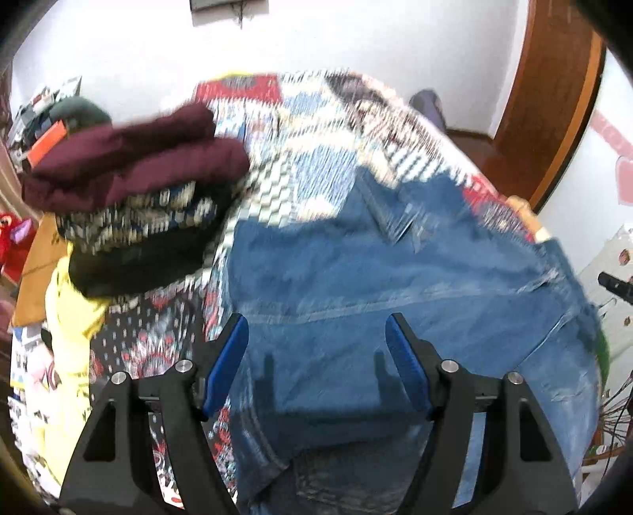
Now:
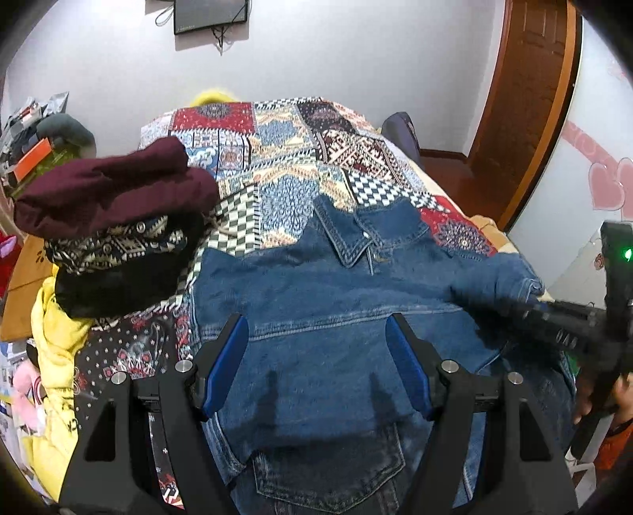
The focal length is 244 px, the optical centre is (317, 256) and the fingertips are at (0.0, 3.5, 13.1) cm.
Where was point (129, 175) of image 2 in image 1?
[150, 142]
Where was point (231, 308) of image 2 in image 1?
[271, 284]
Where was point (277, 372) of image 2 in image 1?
[327, 358]
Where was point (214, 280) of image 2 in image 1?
[251, 253]
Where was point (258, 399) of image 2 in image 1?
[304, 389]
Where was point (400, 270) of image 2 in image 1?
[445, 248]
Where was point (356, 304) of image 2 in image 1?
[408, 282]
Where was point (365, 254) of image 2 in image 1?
[410, 229]
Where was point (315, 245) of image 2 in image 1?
[359, 217]
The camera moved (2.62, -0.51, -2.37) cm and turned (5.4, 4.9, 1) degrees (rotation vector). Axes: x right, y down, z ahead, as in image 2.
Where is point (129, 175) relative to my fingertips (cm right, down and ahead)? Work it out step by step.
Same point in image 1: (150, 142)
Lens distortion: too large to triangulate
Depth by eye ≈ 20.9 cm
Right of the camera ≈ -21.9 cm
Down from the camera ≈ -9.4 cm
From the fingertips = (right, down, depth) - fingertips = (-21.9, -9.4, 20.9) - (0.0, 3.5, 13.1) = (-21.9, -12.9, 7.8) cm
Would the fingertips close on that exact spot? no
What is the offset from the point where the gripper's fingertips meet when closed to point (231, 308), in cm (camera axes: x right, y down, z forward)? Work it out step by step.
Same point in image 1: (271, 284)
Lens distortion: too large to triangulate
Depth by eye ≈ 21.3 cm
Right of the camera ≈ -7.9 cm
Down from the camera ≈ 4.9 cm
From the fingertips = (right, down, depth) - fingertips = (-7.9, 4.9, 21.3) - (0.0, 3.5, 13.1) = (-7.9, 1.4, 8.2) cm
Would the fingertips close on that exact spot? no
